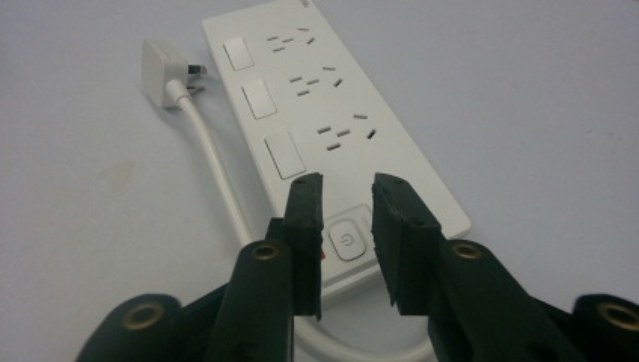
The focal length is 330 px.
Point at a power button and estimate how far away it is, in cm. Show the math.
Pixel: (347, 240)
Edge pixels: (339, 222), (355, 258)
Size in the image = sqrt((355 - 339)**2 + (258 - 222)**2) = 39 px
Physical size ~ 1.8 cm
Distance from the camera = focal length * physical size / size in the image = 330 * 1.8 / 39 = 15.2 cm
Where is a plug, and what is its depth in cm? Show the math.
Pixel: (168, 67)
Edge pixels: (142, 73), (205, 73)
Size in the image = 205 - 142 = 63 px
Physical size ~ 4.0 cm
Distance from the camera = focal length * physical size / size in the image = 330 * 4.0 / 63 = 21.0 cm
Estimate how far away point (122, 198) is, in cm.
19.0
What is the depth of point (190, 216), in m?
0.184
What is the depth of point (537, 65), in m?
0.248
